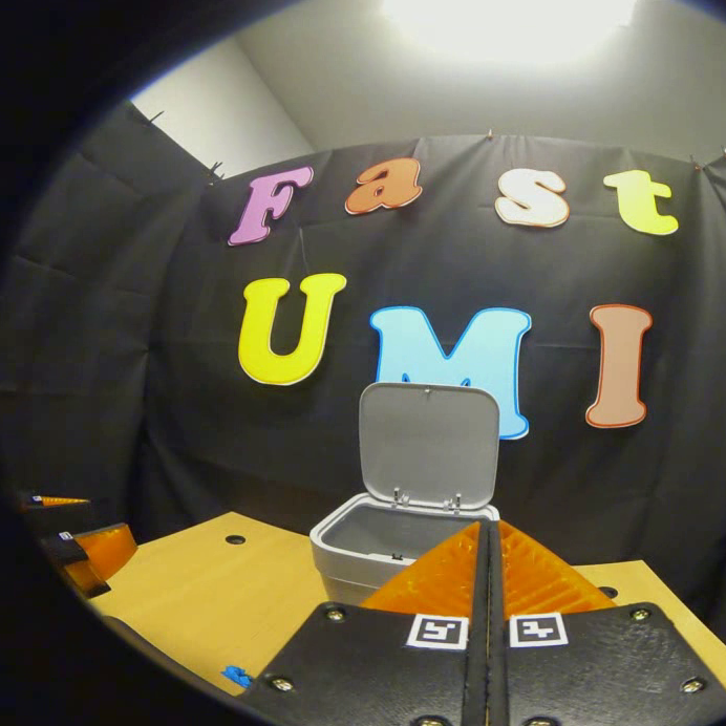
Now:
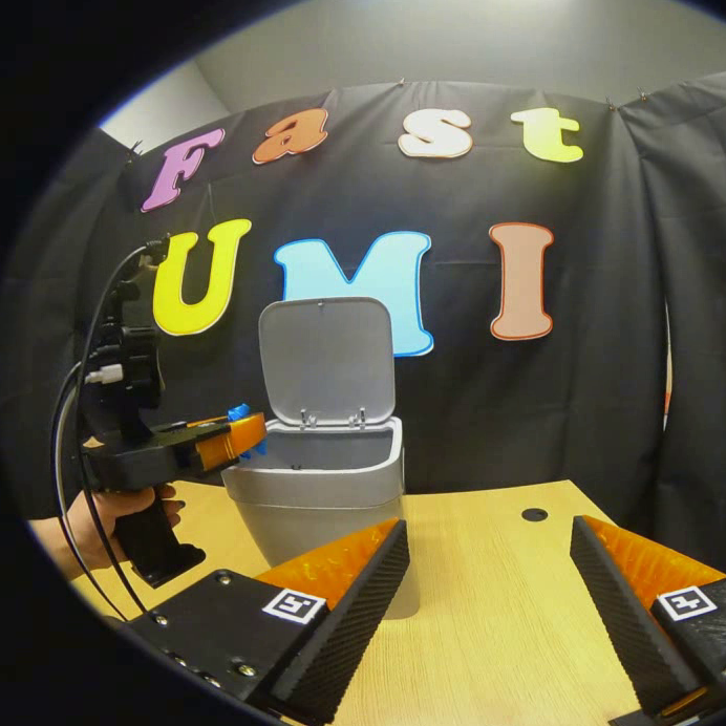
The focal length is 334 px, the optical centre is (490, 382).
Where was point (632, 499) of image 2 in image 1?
[700, 578]
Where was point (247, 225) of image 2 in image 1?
[341, 281]
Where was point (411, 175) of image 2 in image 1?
[510, 244]
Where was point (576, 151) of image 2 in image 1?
[671, 222]
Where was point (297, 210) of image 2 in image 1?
[393, 271]
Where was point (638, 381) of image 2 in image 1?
[724, 468]
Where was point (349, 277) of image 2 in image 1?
[447, 352]
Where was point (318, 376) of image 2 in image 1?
[416, 460]
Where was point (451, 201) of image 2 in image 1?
[551, 277]
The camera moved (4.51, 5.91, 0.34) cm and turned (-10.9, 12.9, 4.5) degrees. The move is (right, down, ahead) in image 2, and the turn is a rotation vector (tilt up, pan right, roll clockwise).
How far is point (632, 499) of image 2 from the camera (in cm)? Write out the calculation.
Same point in image 1: (700, 578)
Lens distortion: too large to triangulate
Depth ~ 77.9 cm
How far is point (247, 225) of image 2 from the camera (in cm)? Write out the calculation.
Same point in image 1: (341, 281)
Lens distortion: too large to triangulate
Depth ~ 53.9 cm
